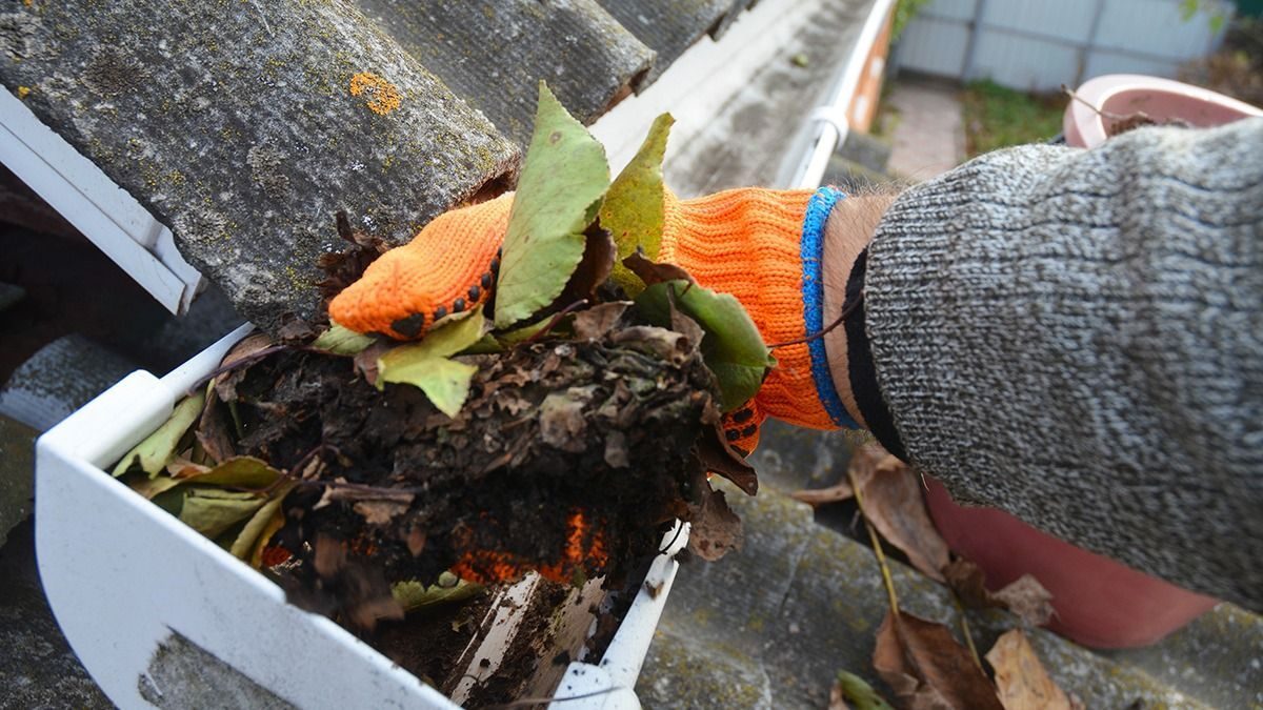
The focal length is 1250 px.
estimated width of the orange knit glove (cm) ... 8.2
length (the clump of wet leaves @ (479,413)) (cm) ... 16.2
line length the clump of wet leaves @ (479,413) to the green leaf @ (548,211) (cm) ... 6.3
